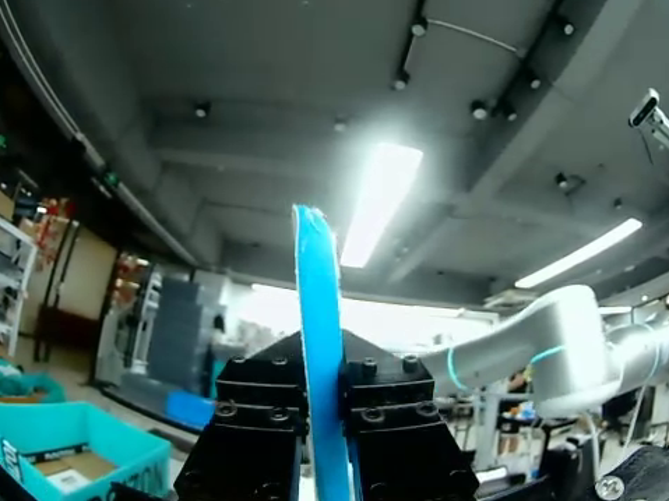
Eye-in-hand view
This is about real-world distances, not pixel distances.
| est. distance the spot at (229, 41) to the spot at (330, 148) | 142 cm. |
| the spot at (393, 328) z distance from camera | 484 cm. |
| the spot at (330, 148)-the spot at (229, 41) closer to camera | The spot at (229, 41). |
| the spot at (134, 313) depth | 387 cm. |
